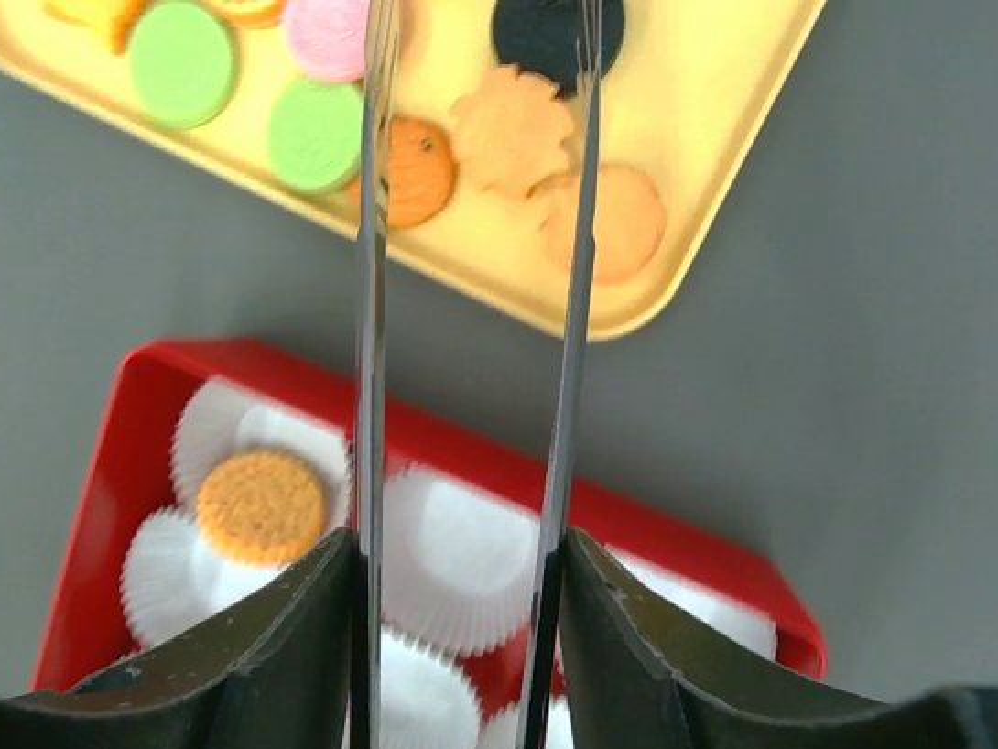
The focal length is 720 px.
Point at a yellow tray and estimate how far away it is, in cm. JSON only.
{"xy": [693, 83], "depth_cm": 24.9}
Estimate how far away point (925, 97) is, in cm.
23.8
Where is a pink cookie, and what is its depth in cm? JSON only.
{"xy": [323, 28], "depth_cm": 25.5}
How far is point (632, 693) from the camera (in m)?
0.08
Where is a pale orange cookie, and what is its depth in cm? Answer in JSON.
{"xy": [262, 502], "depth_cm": 27.4}
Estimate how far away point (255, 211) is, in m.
0.29
